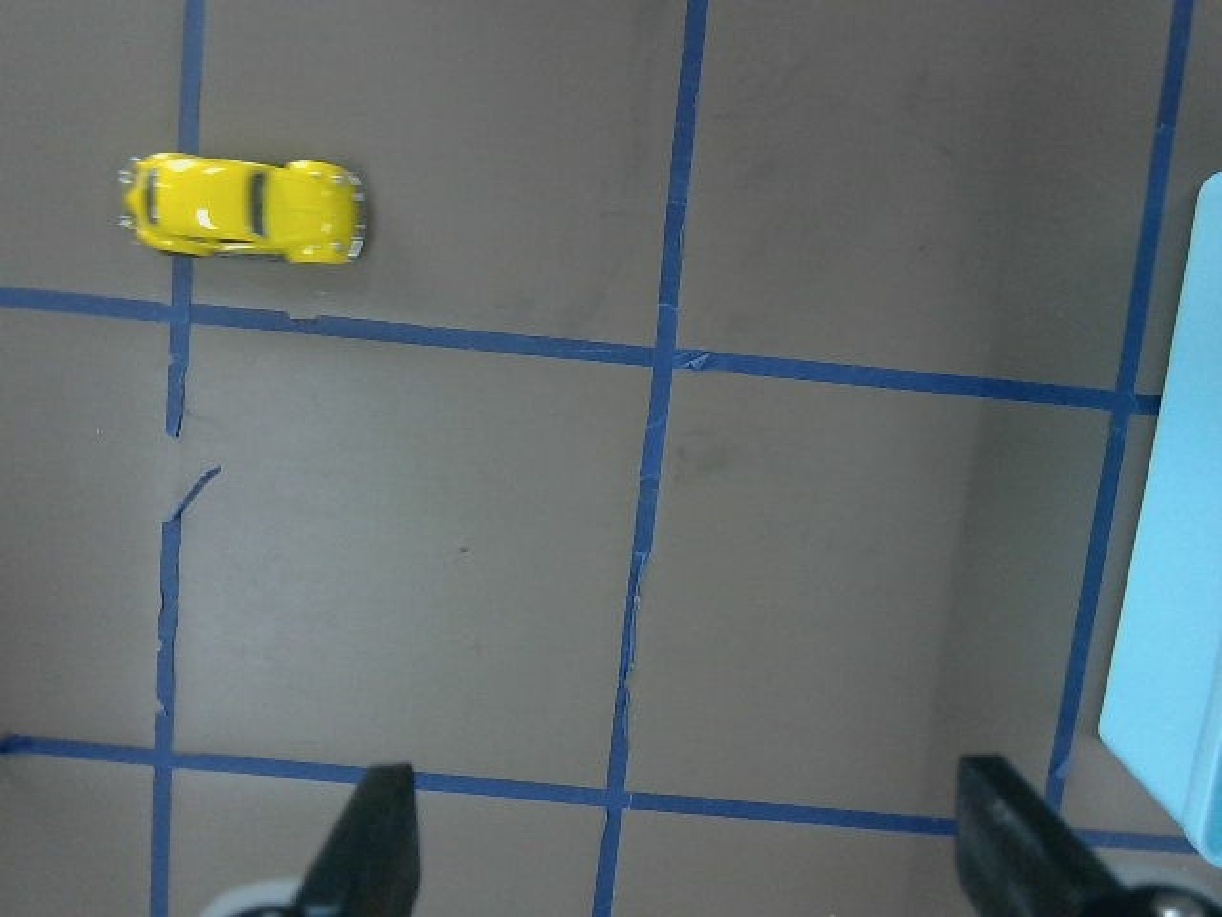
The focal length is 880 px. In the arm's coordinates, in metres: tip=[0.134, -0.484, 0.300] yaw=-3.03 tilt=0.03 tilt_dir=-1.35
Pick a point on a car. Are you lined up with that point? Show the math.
Car: pixel (188, 205)
Spot straight below the gripper: (642, 530)
Offset right in the image ≈ -0.213 m
Offset up in the image ≈ 0.164 m
Image right, in the arm's axes = (cos(yaw), sin(yaw)) = (cos(-3.03), sin(-3.03)) = (-0.994, -0.111)
Image up, in the arm's axes = (-sin(yaw), cos(yaw)) = (0.111, -0.994)
Move = offset right · image right + offset up · image up = -0.213 · (-0.994, -0.111) + 0.164 · (0.111, -0.994) = (0.230, -0.139) m
Goal = tip + move = (0.134, -0.484) + (0.230, -0.139) = (0.364, -0.623) m
Distance to move = √(0.230² + (-0.139)²) = 0.269 m
Lined up (within 0.02 m)? 0.269 ≥ 0.02, so no
